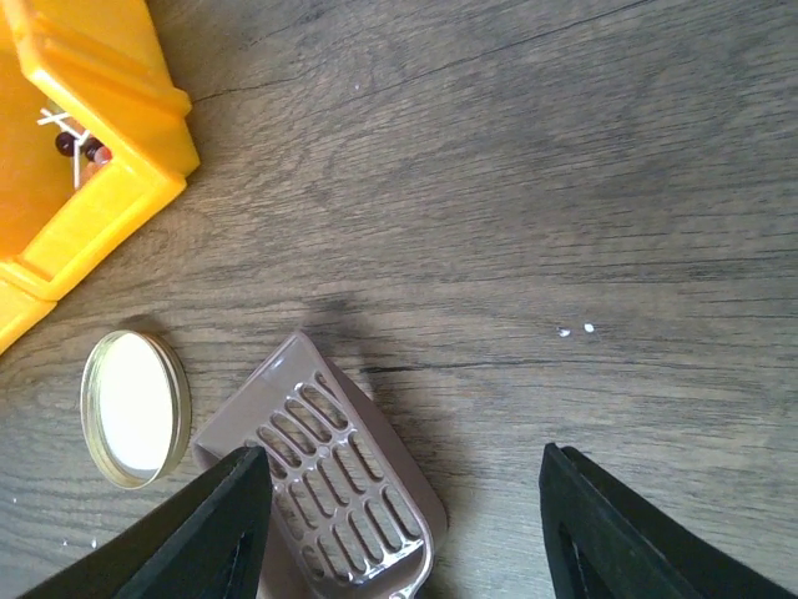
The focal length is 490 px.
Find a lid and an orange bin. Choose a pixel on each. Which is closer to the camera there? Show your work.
Lid: pixel (134, 387), depth ≈ 27.1 cm
Orange bin: pixel (87, 55), depth ≈ 19.6 cm
Depths: 19.6 < 27.1
Closer to the camera: orange bin
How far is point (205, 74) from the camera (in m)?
0.249
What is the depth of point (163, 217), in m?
0.263
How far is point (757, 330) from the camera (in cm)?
13.4
